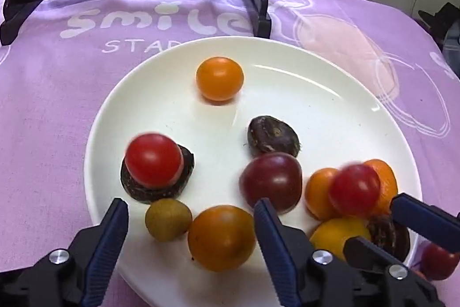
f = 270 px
If the two vertical halves of the frame changed places, would the part of the white plate at pixel (339, 122) be found to the right of the centre line?
no

Suppose another picture is butted against this photo's left edge. Is the white plate at pixel (339, 122) nearer that shared border than the opposite edge?
no

